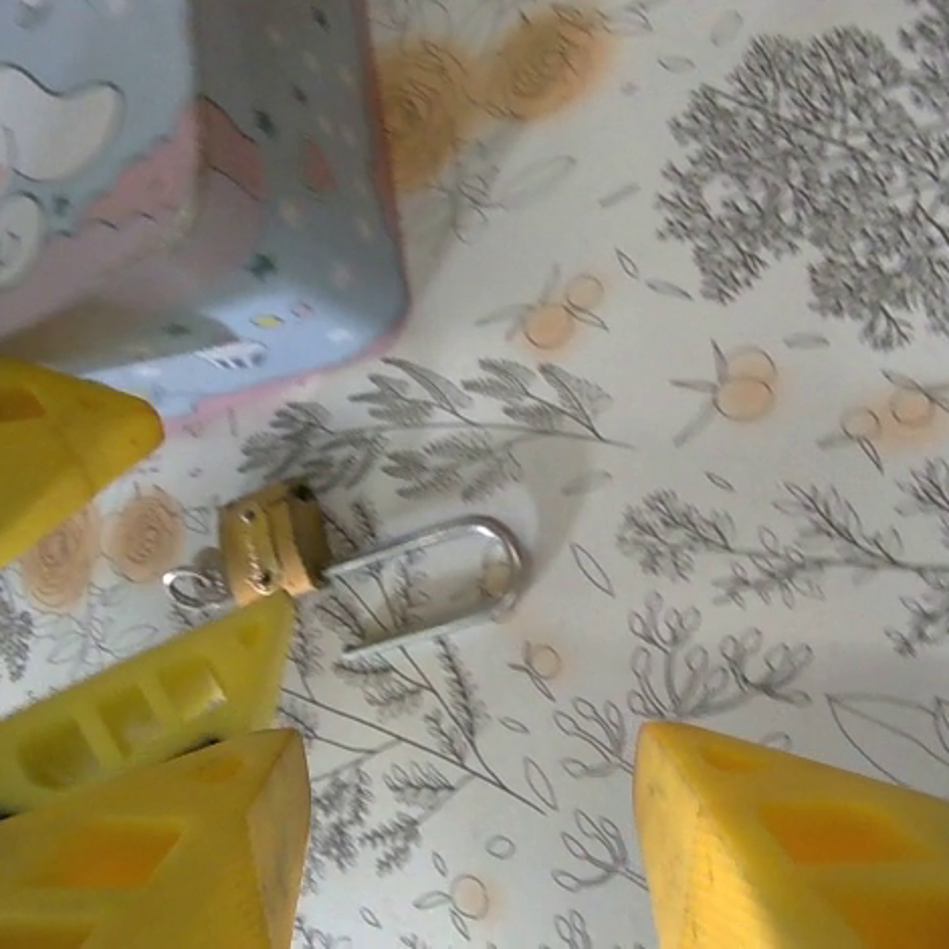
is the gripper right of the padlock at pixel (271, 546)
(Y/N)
Y
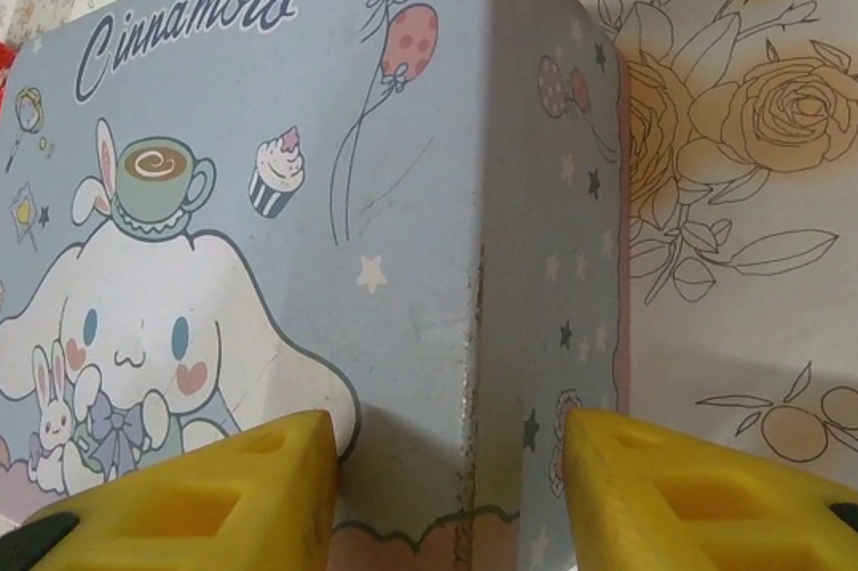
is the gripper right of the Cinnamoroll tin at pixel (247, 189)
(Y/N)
Y
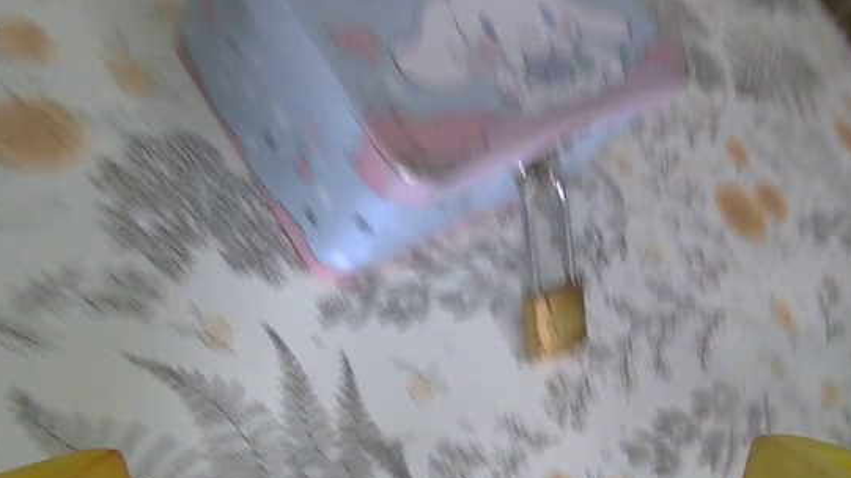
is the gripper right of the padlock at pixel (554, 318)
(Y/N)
N
